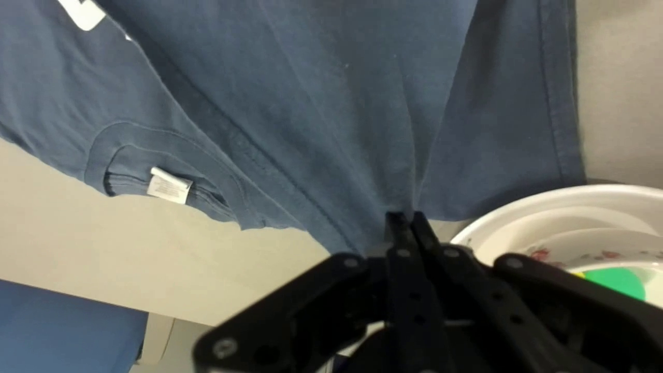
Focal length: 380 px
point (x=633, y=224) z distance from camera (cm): 26
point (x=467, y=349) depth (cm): 9
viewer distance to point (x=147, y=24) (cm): 26
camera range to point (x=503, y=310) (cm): 9
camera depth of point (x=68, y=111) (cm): 33
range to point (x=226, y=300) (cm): 47
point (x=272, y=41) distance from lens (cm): 25
